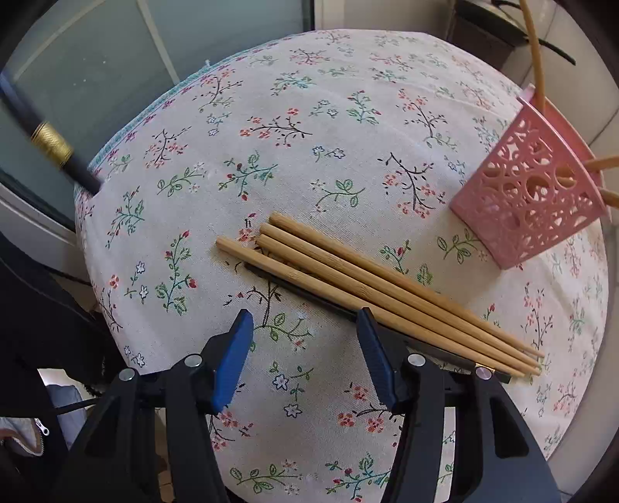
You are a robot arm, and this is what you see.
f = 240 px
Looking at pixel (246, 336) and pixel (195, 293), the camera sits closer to pixel (246, 336).
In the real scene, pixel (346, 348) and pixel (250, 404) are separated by 2.5 inches, point to point.
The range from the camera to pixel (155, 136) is 7.2 inches.
